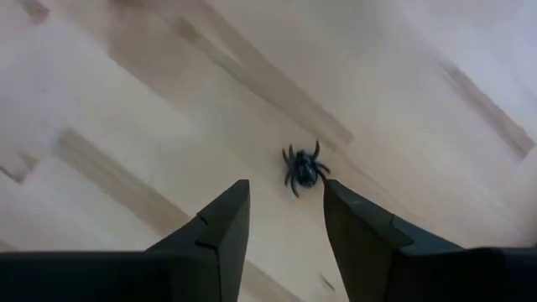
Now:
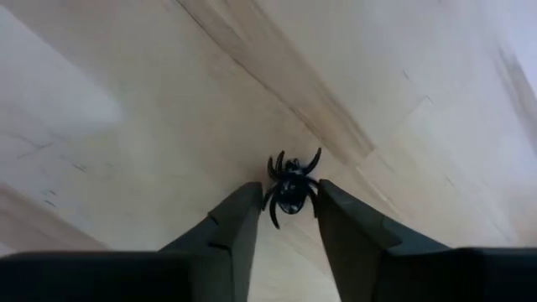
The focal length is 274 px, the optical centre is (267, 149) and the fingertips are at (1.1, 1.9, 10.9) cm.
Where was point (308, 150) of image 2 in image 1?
[308, 142]
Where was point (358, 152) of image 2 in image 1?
[342, 141]
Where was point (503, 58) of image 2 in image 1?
[443, 67]
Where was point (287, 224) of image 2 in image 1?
[305, 195]
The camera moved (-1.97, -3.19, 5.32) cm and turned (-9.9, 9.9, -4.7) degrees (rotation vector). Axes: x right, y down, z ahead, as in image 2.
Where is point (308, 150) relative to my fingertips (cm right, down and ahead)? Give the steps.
In image 1: (308, 142)
Lens distortion: small
With the camera's turn undone = (308, 142) rotated by (9.9, -9.9, 4.7) degrees = (263, 96)
Disparity in y = 96 - 150 = -54 px
Pixels from centre = 96 - 149 = -53 px
Depth = (focal length * move down - pixels from centre * move ahead) / disparity = (274 * (-3.19) - (-53) * 5.32) / (-54) = (-874.06 - (-281.96)) / (-54) = -592.1 / (-54) = 11.0 cm
Right of the camera = (x - centre x) * depth / focal length = (308 - 267) * 11.0 / 274 = 1.6 cm
Down from the camera = (y - centre y) * depth / focal length = (150 - 149) * 11.0 / 274 = 0.0 cm
From the fingertips = (right, down, depth) - fingertips = (1.6, 0.0, 11.0) - (1.1, 1.9, 10.9) = (0.5, -1.9, 0.1) cm
Between the fingers? maybe
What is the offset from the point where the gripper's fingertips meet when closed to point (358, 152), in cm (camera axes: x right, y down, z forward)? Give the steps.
In image 1: (342, 141)
Lens distortion: small
With the camera's turn undone = (342, 141) rotated by (9.9, -9.9, 4.7) degrees = (296, 98)
Disparity in x = 296 - 358 = -62 px
Pixels from centre = 296 - 267 = 29 px
Depth = (focal length * move right - pixels from centre * move ahead) / disparity = (274 * (-1.97) - 29 * 5.32) / (-62) = (-539.78 - 154.28) / (-62) = -694.06 / (-62) = 11.2 cm
Right of the camera = (x - centre x) * depth / focal length = (358 - 267) * 11.2 / 274 = 3.7 cm
Down from the camera = (y - centre y) * depth / focal length = (152 - 149) * 11.2 / 274 = 0.1 cm
From the fingertips = (right, down, depth) - fingertips = (3.7, 0.1, 11.2) - (1.1, 1.9, 10.9) = (2.6, -1.8, 0.3) cm
Between the fingers? maybe
